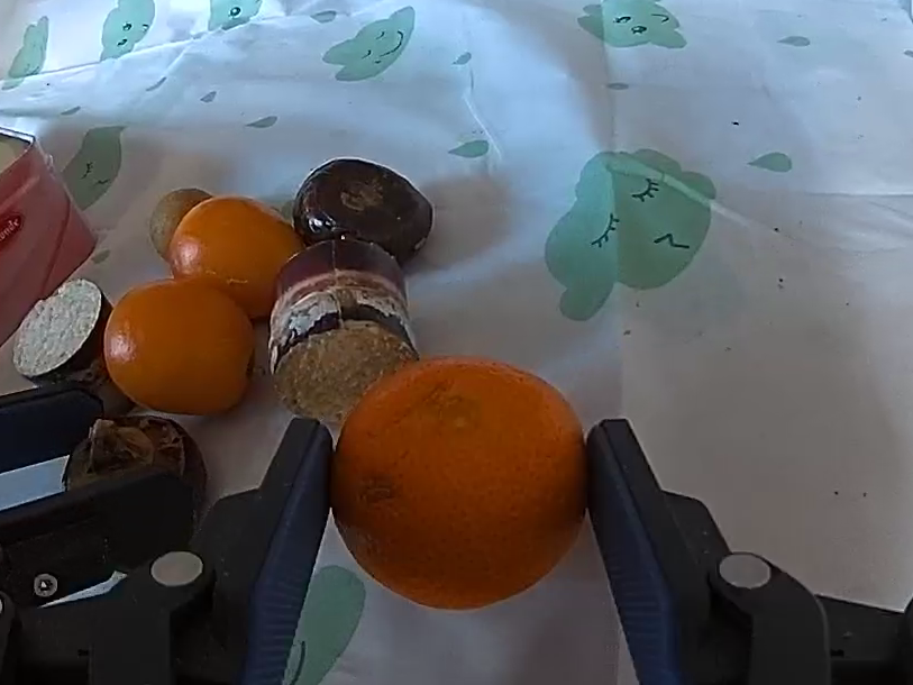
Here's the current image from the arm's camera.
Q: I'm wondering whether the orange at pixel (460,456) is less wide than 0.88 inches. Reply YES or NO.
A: NO
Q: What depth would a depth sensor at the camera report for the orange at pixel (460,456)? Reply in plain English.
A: I'd say 4 inches.
